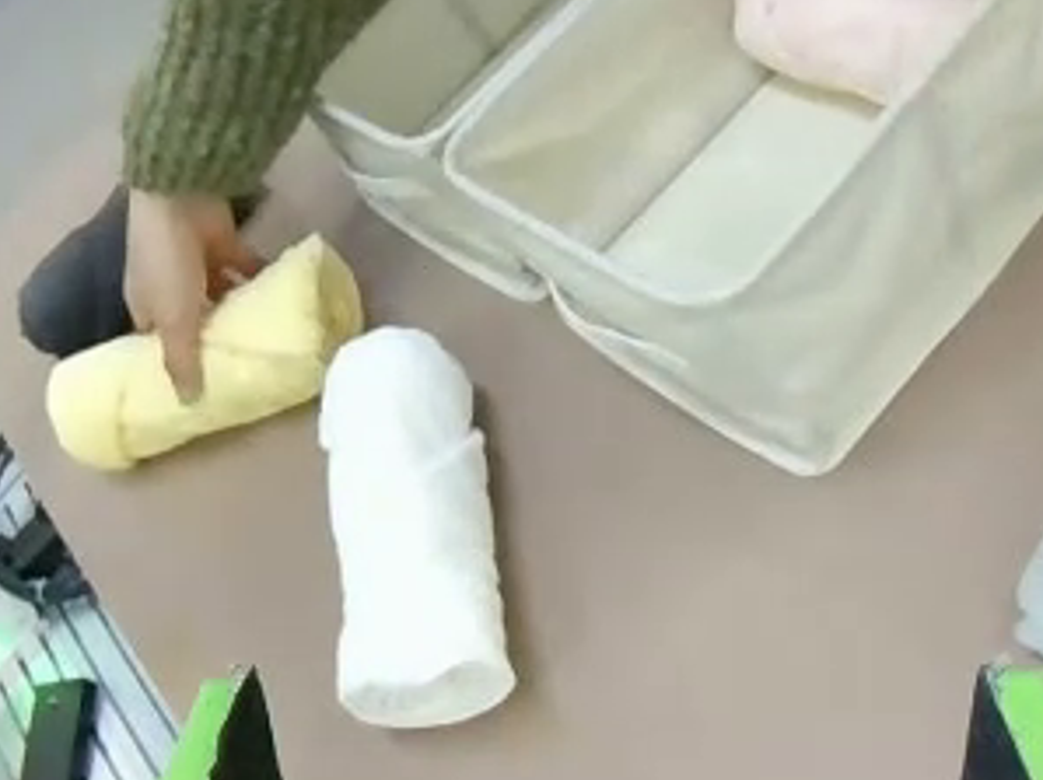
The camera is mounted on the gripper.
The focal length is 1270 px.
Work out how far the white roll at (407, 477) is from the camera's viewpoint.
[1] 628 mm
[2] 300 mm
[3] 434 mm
1
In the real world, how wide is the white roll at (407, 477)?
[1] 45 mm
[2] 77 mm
2
